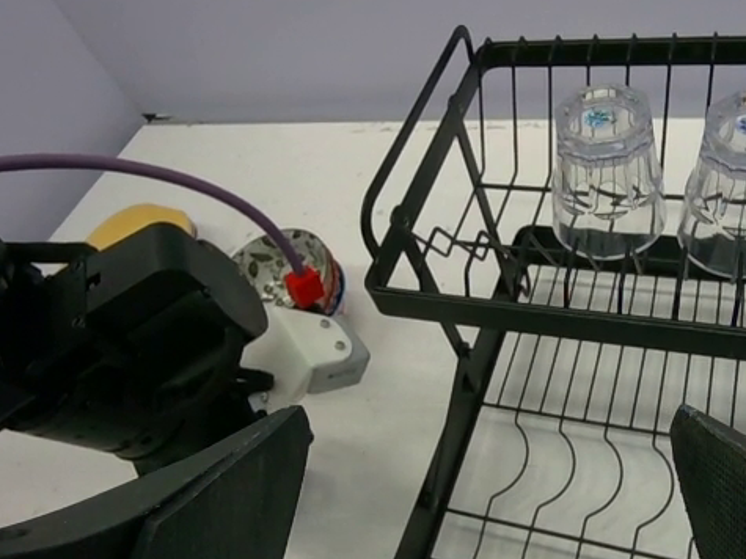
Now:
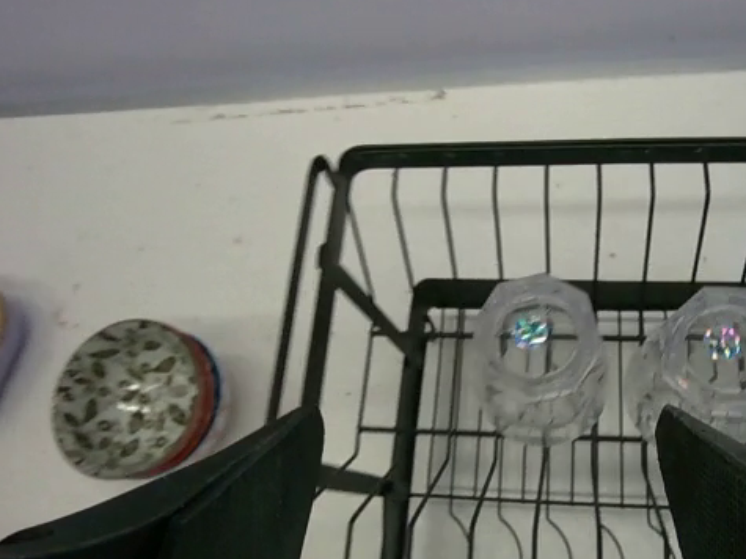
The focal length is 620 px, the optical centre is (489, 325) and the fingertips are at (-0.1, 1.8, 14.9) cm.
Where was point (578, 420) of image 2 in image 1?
[638, 205]
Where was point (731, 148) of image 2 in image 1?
out of view
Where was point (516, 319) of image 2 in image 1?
[587, 111]
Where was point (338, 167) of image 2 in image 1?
[476, 50]
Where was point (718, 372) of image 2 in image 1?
out of view
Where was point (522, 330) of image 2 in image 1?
[590, 118]
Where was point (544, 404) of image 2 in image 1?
[605, 164]
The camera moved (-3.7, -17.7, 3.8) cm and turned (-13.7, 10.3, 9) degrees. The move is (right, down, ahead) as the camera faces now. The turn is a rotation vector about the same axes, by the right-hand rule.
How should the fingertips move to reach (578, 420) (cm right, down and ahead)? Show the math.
In image 1: (638, 205)
Lens distortion: small
With the camera's turn undone = (638, 205) rotated by (13.7, -10.3, -9) degrees = (497, 31)
Shift in y = 31 - 420 = -389 px
Pixels from centre = 31 - 325 = -294 px
Depth = (focal length · move down - pixels from centre · move ahead) / shift = (620 · (-17.7) - (-294) · 3.8) / (-389) = (-10974 - (-1117.2)) / (-389) = -9856.8 / (-389) = 25.3 cm
Right of the camera = (x - centre x) · depth / focal length = (578 - 489) · 25.3 / 620 = 3.6 cm
Down from the camera = (y - centre y) · depth / focal length = (420 - 325) · 25.3 / 620 = 3.9 cm
From the fingertips = (right, down, depth) - fingertips = (3.6, 3.9, 25.3) - (-0.1, 1.8, 14.9) = (3.7, 2.1, 10.4) cm
Would the fingertips close on that exact spot? no
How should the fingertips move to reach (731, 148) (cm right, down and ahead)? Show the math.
In image 1: out of view, so can't triangulate
Estimated depth ≈ 27.1 cm
Right of the camera = (x - centre x) · depth / focal length = (731 - 489) · 27.1 / 620 = 10.6 cm
Down from the camera = (y - centre y) · depth / focal length = (148 - 325) · 27.1 / 620 = -7.7 cm
From the fingertips = (right, down, depth) - fingertips = (10.6, -7.7, 27.1) - (-0.1, 1.8, 14.9) = (10.7, -9.5, 12.2) cm
Would the fingertips close on that exact spot? no
